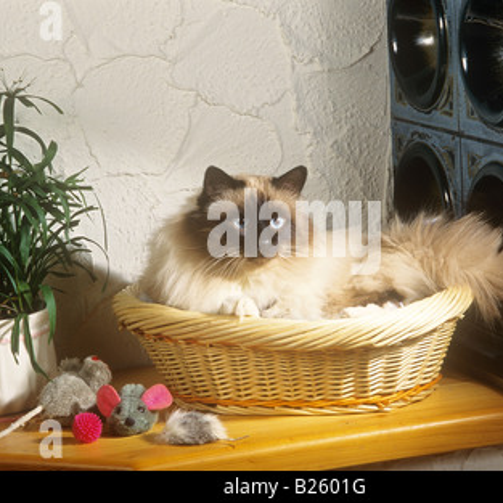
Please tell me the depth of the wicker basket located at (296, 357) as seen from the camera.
5.7 feet
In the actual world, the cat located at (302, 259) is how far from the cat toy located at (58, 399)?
1.3 feet
